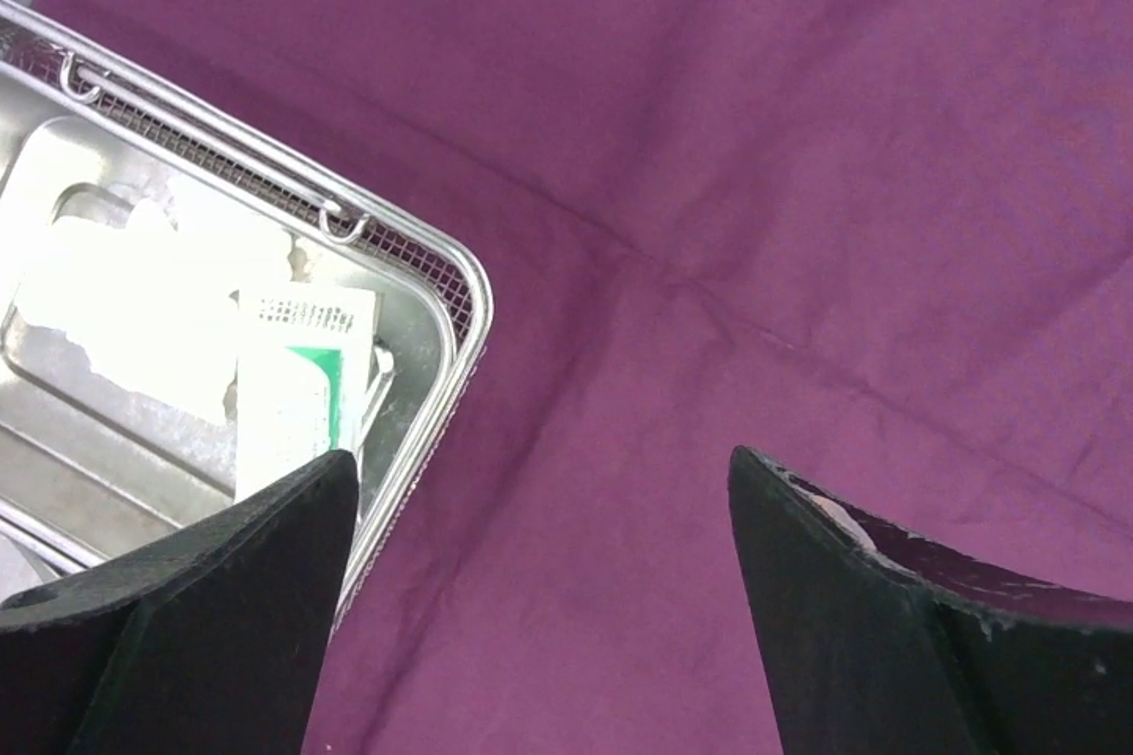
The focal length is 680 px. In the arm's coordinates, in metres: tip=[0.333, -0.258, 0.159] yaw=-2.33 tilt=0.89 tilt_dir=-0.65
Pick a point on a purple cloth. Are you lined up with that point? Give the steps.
Purple cloth: at (823, 213)
Where the gripper would land if lowered vertically: (586, 423)
Error right in the image ≈ 0.098 m
Error up in the image ≈ 0.086 m
Image right, in the arm's axes = (cos(yaw), sin(yaw)) = (cos(-2.33), sin(-2.33)) = (-0.688, -0.725)
Image up, in the arm's axes = (-sin(yaw), cos(yaw)) = (0.725, -0.688)
Move = error right × image right + error up × image up = 0.098 × (-0.688, -0.725) + 0.086 × (0.725, -0.688) = (-0.005, -0.130) m
Goal = tip + move = (0.333, -0.258) + (-0.005, -0.130) = (0.328, -0.388) m
Length of the move = √((-0.005)² + (-0.130)²) = 0.130 m
Lined up (within 0.02 m)? 0.130 ≥ 0.02, so no
